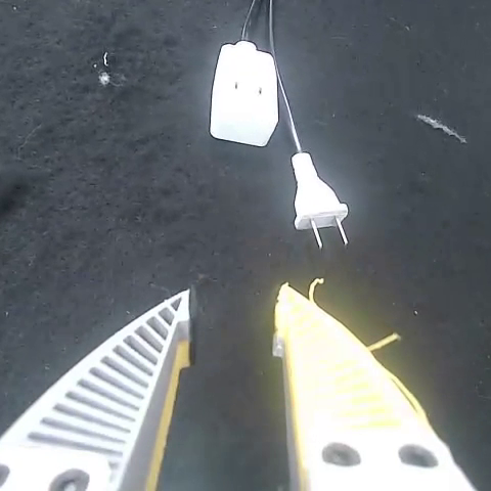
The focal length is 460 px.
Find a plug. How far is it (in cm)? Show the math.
Position in the image: (318, 201)
Opposite edges: (294, 201), (337, 199)
Size in pixels = √((337 - 294)² + (201 - 199)²) = 43 px
Real size ≈ 2.0 cm
Depth = focal length · real size / size in pixels = 460 · 2.0 / 43 = 21.4 cm
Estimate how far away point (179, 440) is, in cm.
17.0
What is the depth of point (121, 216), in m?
0.203
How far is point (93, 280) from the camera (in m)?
0.188
